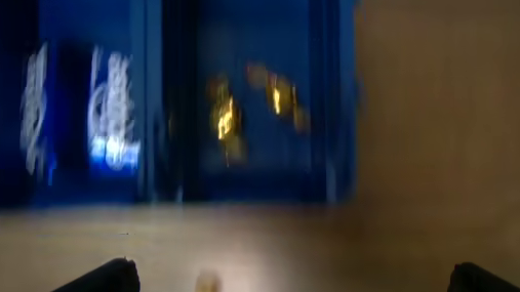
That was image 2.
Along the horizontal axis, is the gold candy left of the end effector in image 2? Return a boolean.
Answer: True
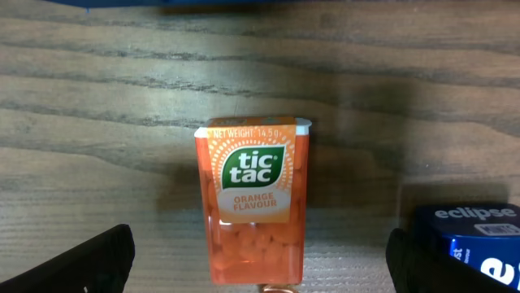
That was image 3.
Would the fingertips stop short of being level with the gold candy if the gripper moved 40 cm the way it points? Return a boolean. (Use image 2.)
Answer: False
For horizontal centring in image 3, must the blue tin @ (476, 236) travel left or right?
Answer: Left.
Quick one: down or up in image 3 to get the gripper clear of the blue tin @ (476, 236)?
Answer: Down.
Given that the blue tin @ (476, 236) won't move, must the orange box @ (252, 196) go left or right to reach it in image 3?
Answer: Right.
